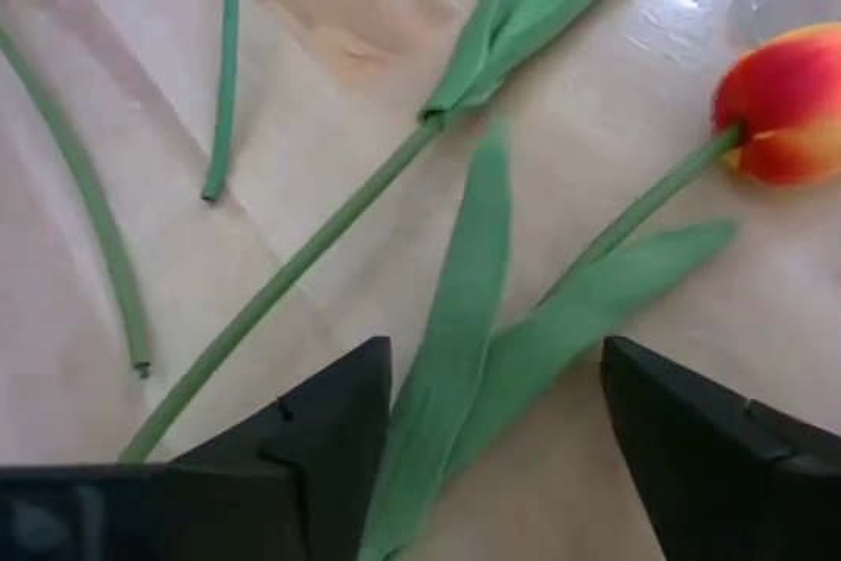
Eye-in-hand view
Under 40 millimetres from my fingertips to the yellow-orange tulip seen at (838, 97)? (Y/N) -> N
